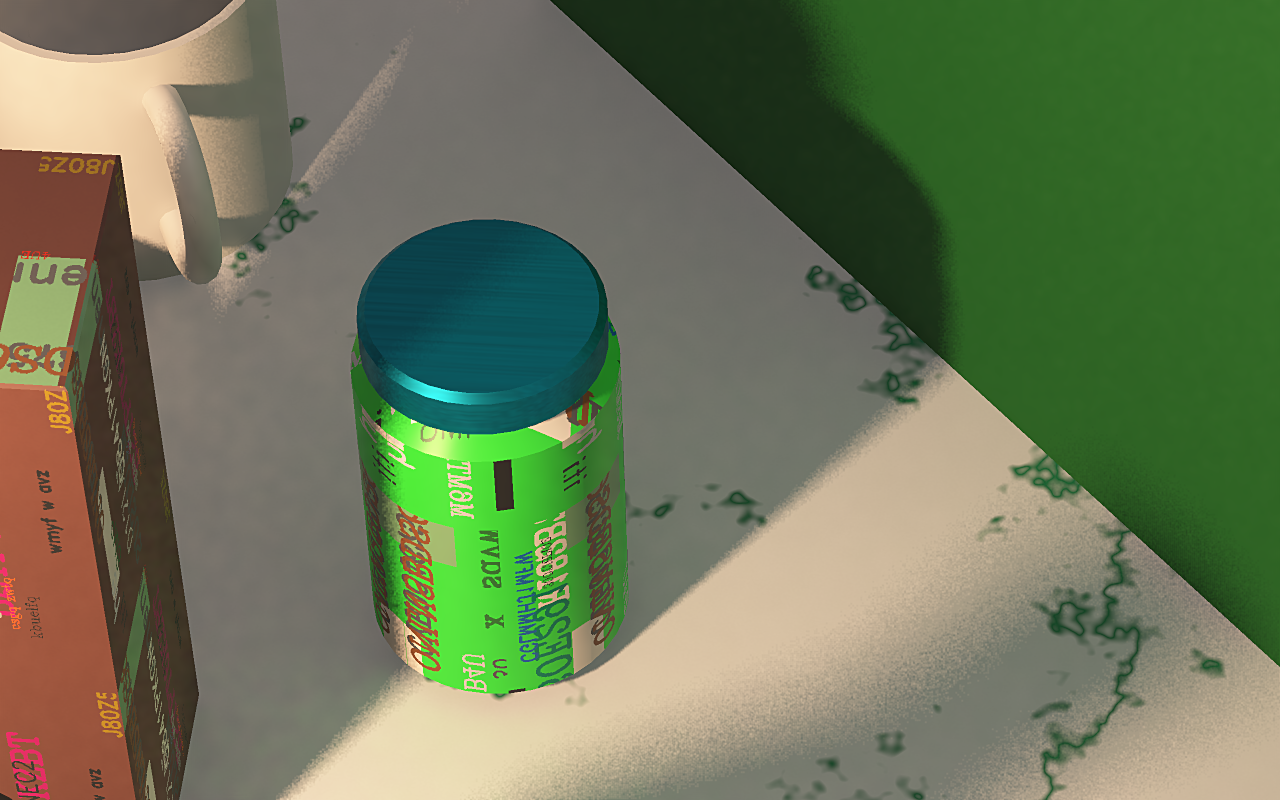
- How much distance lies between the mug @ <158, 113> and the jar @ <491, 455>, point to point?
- ~0.172 metres
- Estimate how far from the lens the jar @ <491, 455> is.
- ~1.171 metres
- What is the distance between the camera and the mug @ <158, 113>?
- ~1.285 metres
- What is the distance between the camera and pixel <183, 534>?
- ~1.286 metres
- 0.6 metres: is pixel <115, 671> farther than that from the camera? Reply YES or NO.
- YES
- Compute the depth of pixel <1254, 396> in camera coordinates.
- ~1.192 metres
